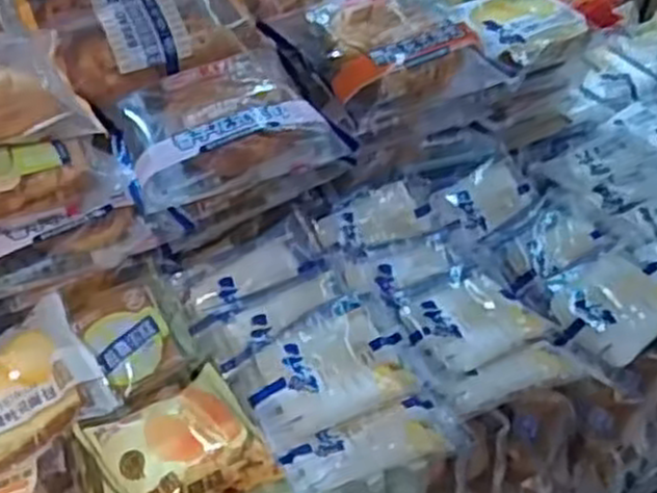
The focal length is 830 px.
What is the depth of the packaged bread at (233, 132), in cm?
63.8
